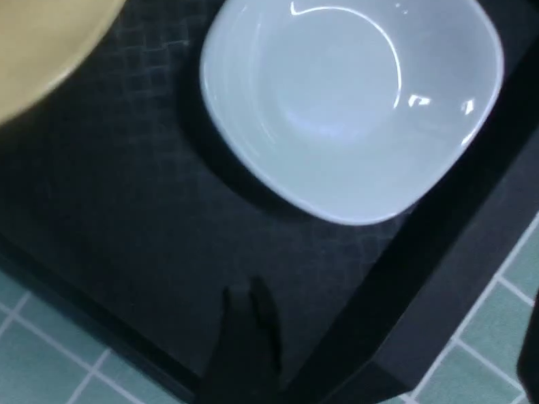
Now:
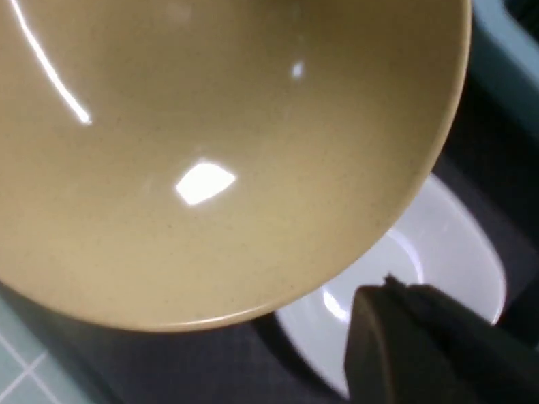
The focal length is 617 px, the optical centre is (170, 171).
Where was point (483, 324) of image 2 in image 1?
on the gripper
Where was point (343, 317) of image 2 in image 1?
[302, 127]
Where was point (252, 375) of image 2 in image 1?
[202, 213]
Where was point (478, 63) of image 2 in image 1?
out of view
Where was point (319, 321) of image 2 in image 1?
[275, 136]
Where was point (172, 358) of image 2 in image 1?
[103, 211]
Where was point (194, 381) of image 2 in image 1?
[134, 232]
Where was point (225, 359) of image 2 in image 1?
[168, 201]
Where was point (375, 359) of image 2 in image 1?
on the gripper
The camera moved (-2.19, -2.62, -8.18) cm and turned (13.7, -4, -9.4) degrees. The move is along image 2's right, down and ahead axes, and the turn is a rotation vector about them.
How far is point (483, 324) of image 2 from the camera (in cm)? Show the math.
Match in image 1: it moves with the camera, so can't triangulate
Estimated depth ≈ 9.6 cm
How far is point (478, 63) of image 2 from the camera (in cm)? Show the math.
Match in image 1: out of view, so can't triangulate
Estimated depth ≈ 38.1 cm
